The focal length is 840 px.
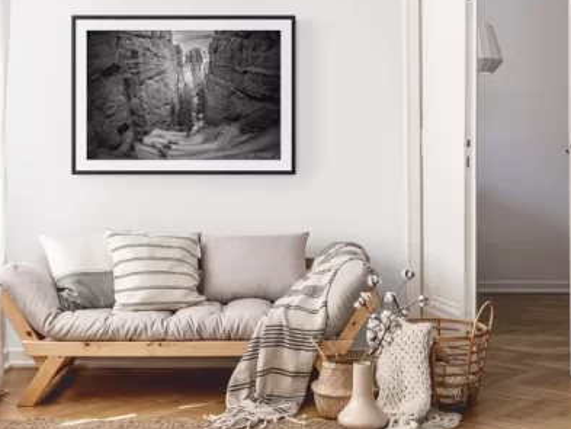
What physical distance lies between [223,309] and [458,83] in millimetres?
1570

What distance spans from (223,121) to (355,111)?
0.73m

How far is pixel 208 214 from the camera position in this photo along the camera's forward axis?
465 cm

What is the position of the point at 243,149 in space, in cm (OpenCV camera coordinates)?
(-23, -36, 462)

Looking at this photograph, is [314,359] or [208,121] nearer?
[314,359]

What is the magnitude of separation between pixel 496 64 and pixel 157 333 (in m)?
3.50

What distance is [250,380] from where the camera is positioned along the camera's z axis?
370 centimetres

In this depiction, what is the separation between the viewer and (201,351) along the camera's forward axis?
3.77 meters

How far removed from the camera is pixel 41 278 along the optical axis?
3907mm

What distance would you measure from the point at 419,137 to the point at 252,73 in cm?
98

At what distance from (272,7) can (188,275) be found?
1565 mm

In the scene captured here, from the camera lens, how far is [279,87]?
15.1 feet

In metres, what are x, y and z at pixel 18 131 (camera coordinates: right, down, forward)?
(-1.47, -0.45, 4.61)

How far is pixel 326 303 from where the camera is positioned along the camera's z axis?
149 inches

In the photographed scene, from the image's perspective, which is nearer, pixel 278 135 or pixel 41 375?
pixel 41 375

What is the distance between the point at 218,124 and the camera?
15.1ft

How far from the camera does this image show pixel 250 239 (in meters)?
4.34

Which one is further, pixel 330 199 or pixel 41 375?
pixel 330 199

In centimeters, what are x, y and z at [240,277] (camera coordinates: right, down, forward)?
(-23, 31, 424)

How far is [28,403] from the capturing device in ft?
12.4

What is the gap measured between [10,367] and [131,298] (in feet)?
3.39
